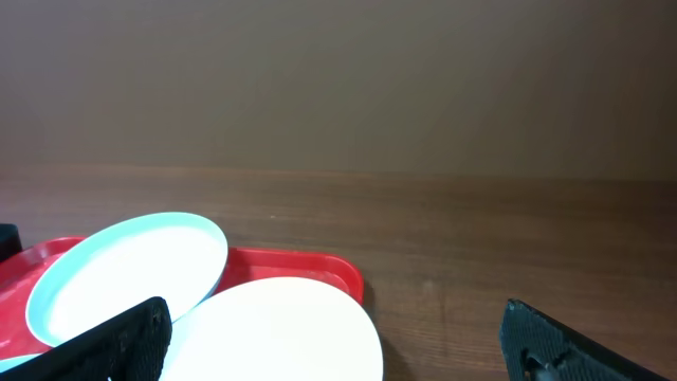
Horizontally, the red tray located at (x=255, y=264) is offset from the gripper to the left.
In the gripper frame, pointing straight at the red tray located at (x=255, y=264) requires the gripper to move down.
